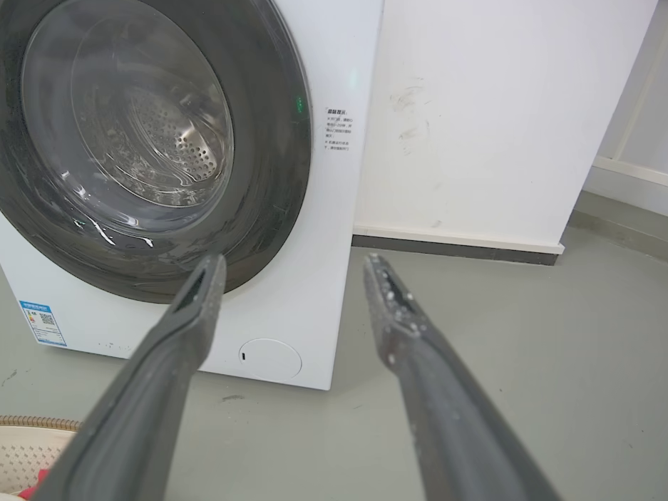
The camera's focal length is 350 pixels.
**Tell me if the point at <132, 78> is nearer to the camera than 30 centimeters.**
no

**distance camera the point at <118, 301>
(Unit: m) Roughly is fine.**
approx. 0.58 meters

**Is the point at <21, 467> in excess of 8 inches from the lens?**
yes

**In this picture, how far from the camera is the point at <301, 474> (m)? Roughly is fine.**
approx. 0.55 meters

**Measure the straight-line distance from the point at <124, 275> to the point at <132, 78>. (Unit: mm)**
approx. 279 millimeters

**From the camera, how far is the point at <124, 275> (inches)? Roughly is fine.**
approx. 19 inches

